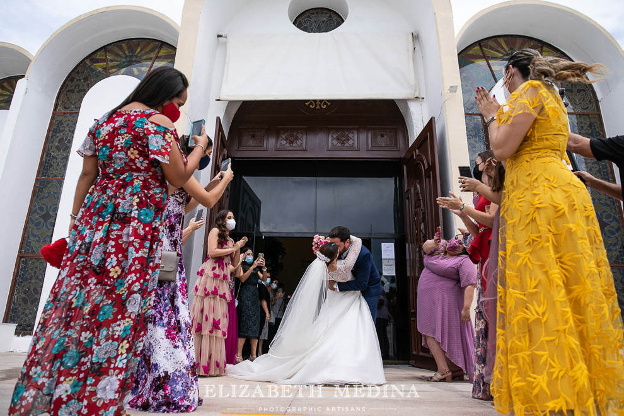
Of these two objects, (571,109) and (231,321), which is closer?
(231,321)

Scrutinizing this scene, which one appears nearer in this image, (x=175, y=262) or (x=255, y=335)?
(x=175, y=262)

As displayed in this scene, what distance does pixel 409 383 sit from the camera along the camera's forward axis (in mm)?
3299

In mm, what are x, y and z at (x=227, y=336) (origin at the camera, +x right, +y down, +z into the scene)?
(-902, 1364, 4012)

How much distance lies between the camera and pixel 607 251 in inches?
211

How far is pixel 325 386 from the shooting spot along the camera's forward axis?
9.52 ft

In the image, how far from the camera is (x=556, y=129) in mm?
1602

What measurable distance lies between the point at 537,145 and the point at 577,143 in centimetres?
52

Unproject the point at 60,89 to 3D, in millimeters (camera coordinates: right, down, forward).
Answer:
(-4413, -2071, 6609)

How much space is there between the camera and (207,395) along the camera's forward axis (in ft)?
7.78

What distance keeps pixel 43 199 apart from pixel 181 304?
18.9ft

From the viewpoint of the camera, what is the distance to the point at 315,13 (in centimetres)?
659

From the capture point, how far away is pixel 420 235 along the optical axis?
5.15 metres

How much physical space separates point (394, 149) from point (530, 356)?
500 centimetres

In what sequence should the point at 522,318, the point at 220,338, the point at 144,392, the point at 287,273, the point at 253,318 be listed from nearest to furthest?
the point at 522,318 < the point at 144,392 < the point at 220,338 < the point at 253,318 < the point at 287,273

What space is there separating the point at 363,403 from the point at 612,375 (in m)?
1.28

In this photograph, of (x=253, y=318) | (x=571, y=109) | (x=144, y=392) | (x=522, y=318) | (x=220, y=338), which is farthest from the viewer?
(x=571, y=109)

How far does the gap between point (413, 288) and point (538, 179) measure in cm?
390

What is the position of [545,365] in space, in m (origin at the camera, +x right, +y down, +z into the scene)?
(0.81, 0.54, 1.31)

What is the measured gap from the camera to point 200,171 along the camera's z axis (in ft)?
17.5

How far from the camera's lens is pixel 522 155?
164cm

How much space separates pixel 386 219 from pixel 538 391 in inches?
203

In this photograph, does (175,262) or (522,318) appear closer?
(522,318)
